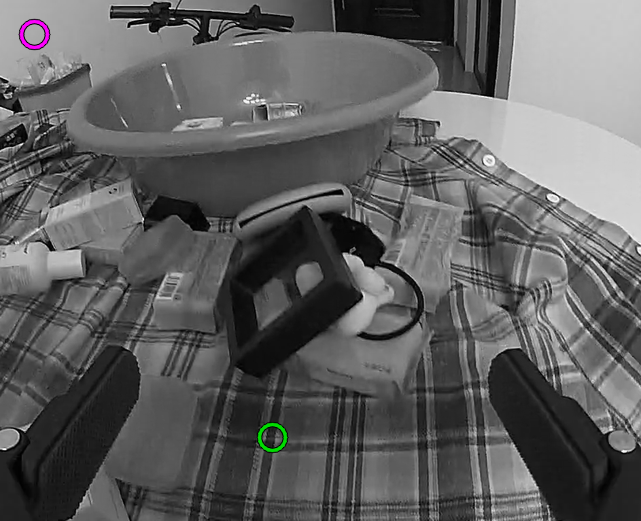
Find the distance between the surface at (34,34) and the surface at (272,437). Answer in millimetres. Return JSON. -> {"value_mm": 1097}
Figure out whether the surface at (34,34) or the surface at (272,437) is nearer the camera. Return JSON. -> {"value": "surface at (272,437)"}
